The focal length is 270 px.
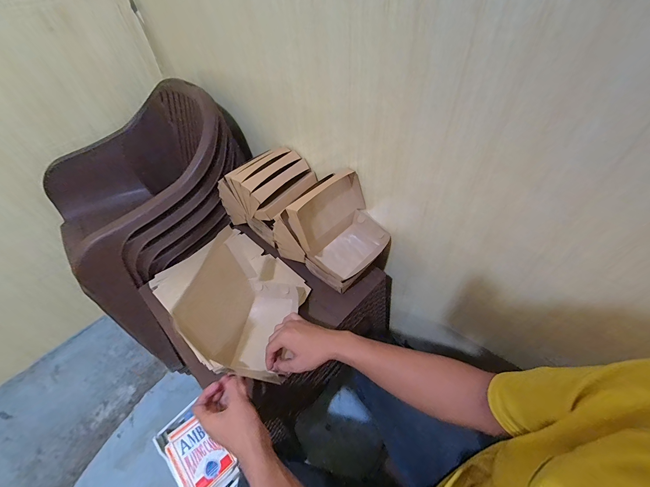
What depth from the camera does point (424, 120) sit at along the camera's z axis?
0.45m

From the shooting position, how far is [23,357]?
123.9 centimetres

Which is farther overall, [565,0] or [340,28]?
[340,28]

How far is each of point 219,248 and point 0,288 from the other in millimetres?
1135

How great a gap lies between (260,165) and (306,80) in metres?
0.23

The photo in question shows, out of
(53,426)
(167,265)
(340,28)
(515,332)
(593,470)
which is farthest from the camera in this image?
(53,426)

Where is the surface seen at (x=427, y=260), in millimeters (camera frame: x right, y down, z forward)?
(240, 39, 641)

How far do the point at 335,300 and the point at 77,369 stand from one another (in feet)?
4.32

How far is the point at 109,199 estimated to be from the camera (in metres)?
1.02

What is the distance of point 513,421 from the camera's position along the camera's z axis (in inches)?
12.83

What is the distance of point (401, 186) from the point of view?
56.2 cm

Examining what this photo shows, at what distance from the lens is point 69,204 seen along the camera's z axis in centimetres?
95.4

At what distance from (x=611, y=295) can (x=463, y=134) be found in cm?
32.3

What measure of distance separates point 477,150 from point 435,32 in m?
0.17

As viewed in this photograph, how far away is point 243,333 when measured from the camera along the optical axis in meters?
0.55

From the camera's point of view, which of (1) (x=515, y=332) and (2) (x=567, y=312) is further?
(1) (x=515, y=332)

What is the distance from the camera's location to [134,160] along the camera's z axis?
40.60 inches

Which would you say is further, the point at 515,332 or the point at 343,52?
the point at 515,332

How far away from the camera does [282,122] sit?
0.72 metres

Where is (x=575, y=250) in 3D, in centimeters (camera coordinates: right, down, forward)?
(37.1, 1.1, 40.7)

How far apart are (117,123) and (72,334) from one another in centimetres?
101.2

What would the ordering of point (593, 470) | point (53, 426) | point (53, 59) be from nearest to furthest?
point (593, 470) < point (53, 59) < point (53, 426)

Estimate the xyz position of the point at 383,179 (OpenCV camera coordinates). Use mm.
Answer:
(125, -137, 585)
